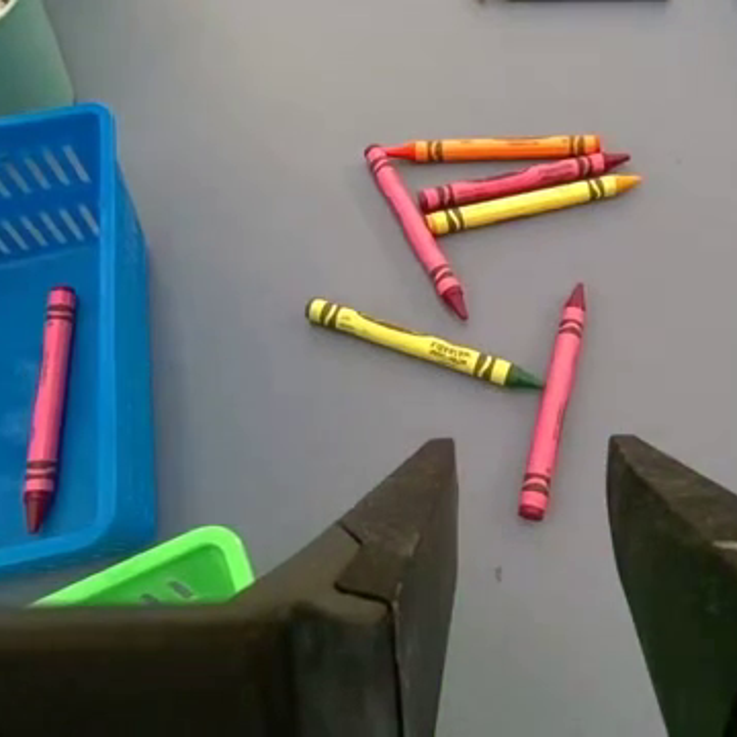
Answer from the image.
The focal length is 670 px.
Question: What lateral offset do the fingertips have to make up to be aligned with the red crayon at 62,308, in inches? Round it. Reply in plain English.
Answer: Relative to the jaws, the side-to-side position of the red crayon at 62,308 is 6 in to the left.

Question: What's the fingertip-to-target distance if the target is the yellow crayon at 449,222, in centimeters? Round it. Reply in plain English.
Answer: The distance separating the yellow crayon at 449,222 from the fingertips is 17 cm.

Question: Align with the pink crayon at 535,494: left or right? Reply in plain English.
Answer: Relative to my fingers, the pink crayon at 535,494 is on my right.

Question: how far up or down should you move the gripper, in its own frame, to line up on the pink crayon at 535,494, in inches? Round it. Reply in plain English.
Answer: The up/down offset of the pink crayon at 535,494 from the tool axis, in the gripper's frame, is 2 in down.

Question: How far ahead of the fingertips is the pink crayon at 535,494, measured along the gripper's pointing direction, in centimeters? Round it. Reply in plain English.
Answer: Along the gripper's pointing direction, the pink crayon at 535,494 lies ahead of the fingertips by 9 cm.

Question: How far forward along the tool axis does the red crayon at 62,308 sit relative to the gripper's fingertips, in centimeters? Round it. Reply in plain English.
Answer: The forward offset of the red crayon at 62,308 from the gripper's fingertips along the gripper's axis is 14 cm.

